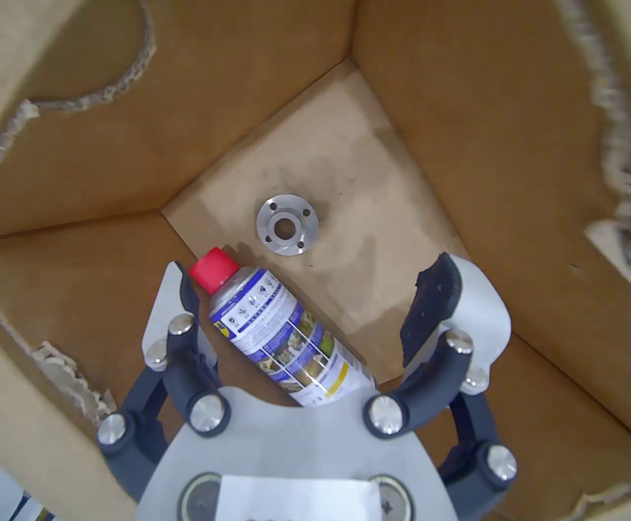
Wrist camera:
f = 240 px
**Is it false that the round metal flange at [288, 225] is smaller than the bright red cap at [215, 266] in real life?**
yes

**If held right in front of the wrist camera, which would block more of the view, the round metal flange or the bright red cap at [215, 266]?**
the round metal flange

